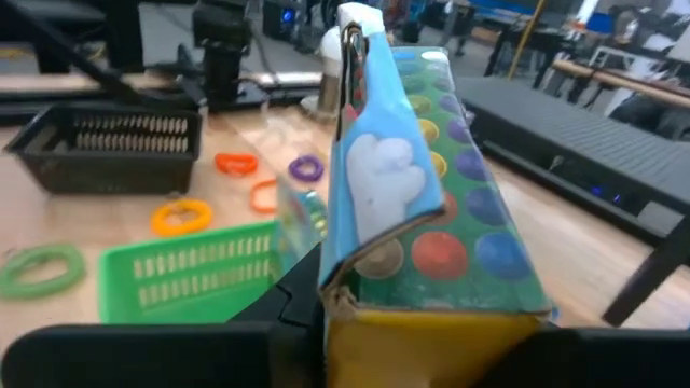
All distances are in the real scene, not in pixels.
range the point at (202,96) to the point at (27,207) ... 0.288 meters
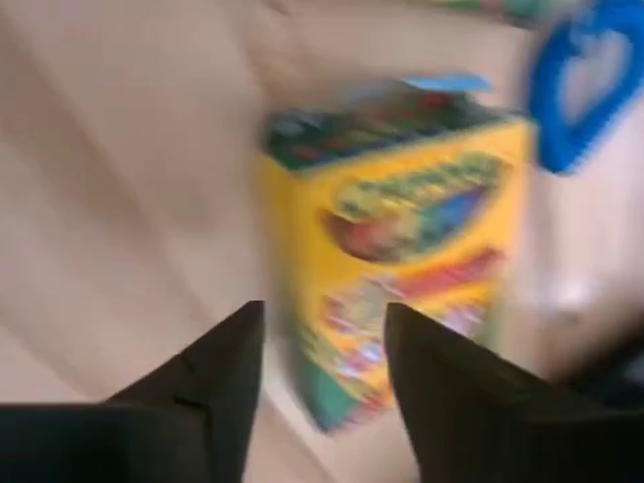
range the point at (400,243) to the point at (412,362) ... 0.031 meters
